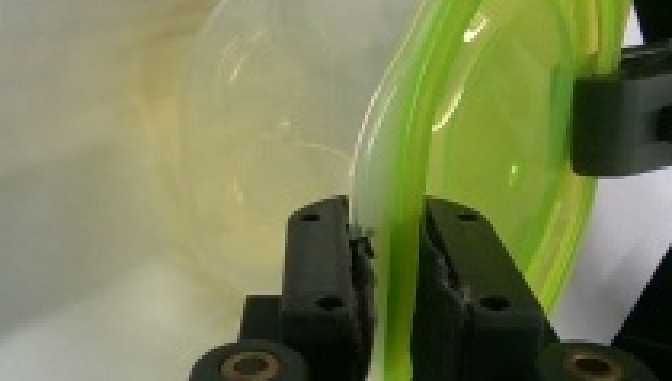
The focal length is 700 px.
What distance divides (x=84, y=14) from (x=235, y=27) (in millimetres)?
36

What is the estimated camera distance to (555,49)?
168mm

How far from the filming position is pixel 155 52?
0.527 feet

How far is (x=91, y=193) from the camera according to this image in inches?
5.55

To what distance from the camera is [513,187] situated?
17.6 centimetres

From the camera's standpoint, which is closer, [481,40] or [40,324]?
[40,324]

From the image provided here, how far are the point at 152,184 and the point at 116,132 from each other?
0.52 inches

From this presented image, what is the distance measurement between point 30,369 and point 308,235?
0.211 ft

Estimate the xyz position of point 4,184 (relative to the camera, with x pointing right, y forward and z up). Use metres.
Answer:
(-0.062, 0.128, 0.001)

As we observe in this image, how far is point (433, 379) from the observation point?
88 mm

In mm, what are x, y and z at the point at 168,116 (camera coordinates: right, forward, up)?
(-38, 160, 17)

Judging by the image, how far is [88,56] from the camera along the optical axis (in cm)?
14.7

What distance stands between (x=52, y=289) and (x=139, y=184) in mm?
30

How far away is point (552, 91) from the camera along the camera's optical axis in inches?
6.76

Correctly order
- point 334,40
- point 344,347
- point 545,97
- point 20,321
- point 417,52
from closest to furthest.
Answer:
point 344,347, point 417,52, point 20,321, point 334,40, point 545,97

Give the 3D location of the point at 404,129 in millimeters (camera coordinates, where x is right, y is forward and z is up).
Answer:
(10, 100, 9)

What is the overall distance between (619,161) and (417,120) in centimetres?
8.9

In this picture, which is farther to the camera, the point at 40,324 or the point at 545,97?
the point at 545,97

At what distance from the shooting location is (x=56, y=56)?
141mm

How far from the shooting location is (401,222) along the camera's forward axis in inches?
4.03

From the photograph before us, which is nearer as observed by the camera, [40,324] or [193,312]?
[40,324]

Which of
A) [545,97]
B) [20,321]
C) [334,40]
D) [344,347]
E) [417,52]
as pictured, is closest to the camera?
[344,347]
